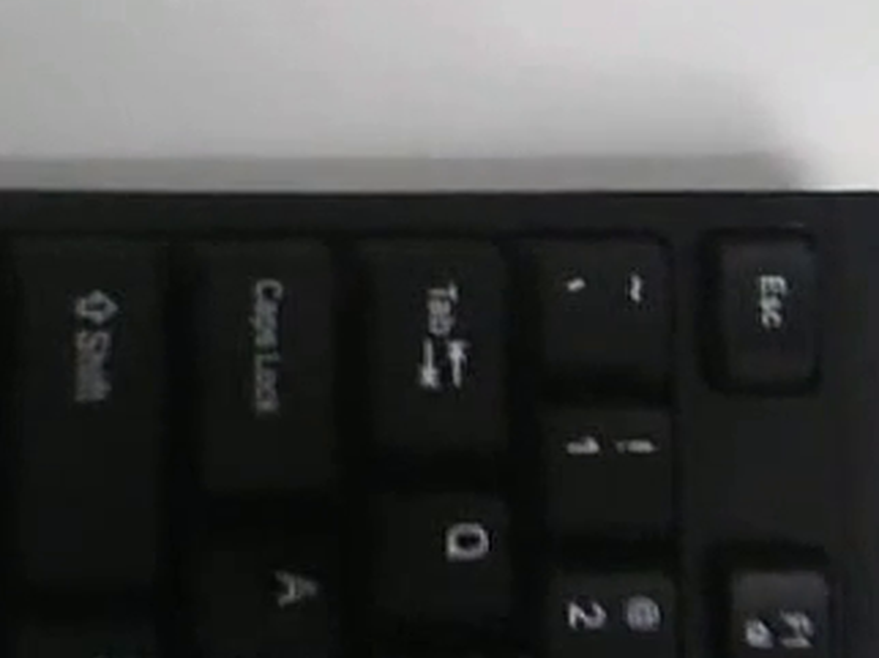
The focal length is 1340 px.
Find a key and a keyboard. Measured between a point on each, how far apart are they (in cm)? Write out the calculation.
Key: pixel (266, 296), depth ≈ 15.0 cm
Keyboard: pixel (83, 501), depth ≈ 14.6 cm
Difference in the image plane ≈ 3.0 cm
Depth difference = 15.0 - 14.6 = 0.4 cm
Total distance = sqrt(difference in the image plane^2 + depth difference^2) = sqrt(3.0^2 + 0.4^2) = 3.0 cm
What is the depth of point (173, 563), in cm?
14.6
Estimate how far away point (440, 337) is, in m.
0.151
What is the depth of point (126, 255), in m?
0.150
